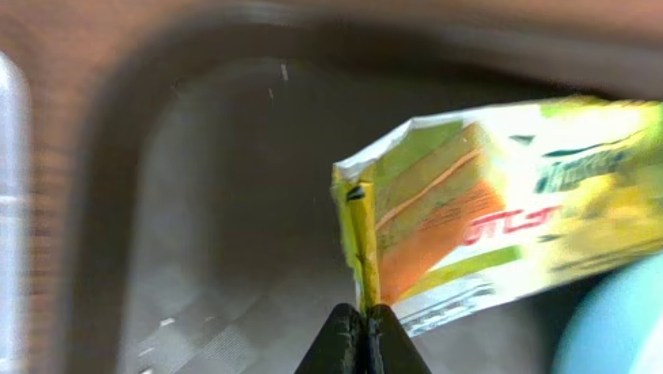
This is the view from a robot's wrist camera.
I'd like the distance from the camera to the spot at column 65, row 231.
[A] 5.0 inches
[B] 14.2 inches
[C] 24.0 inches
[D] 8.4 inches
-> A
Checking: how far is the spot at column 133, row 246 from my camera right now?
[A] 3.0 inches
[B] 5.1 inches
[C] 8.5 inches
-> B
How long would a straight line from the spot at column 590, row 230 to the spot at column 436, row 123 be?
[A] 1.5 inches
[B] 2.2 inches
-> B
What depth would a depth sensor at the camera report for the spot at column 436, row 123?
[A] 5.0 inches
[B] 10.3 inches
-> A
